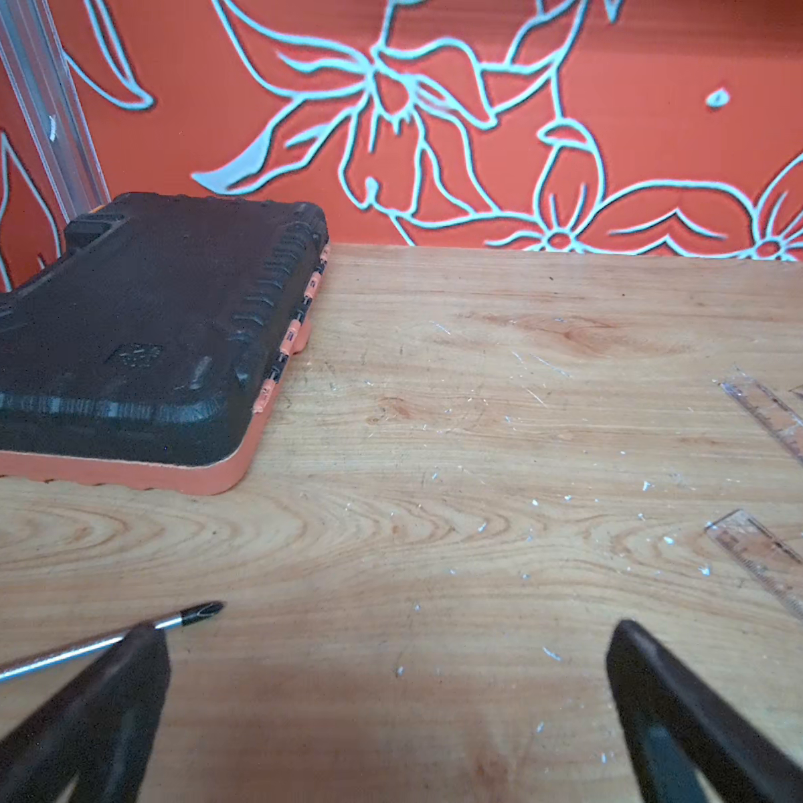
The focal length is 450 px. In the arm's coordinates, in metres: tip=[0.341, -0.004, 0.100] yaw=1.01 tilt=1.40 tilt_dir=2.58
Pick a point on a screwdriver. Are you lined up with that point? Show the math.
Screwdriver: at (13, 668)
Where the gripper would land if it went straight down: (381, 782)
Offset right in the picture ~ -0.138 m
Offset up in the picture ~ 0.030 m
Picture right, in the arm's axes = (cos(yaw), sin(yaw)) = (cos(1.01), sin(1.01)) = (0.532, 0.847)
Picture up, in the arm's axes = (-sin(yaw), cos(yaw)) = (-0.847, 0.532)
Move = offset right * picture right + offset up * picture up = -0.138 * (0.532, 0.847) + 0.030 * (-0.847, 0.532) = (-0.099, -0.101) m
Goal = tip + move = (0.341, -0.004) + (-0.099, -0.101) = (0.242, -0.105) m
Distance to move = sqrt((-0.099)**2 + (-0.101)**2) = 0.141 m
Lined up (within 0.02 m)? 0.141 >= 0.02, so no
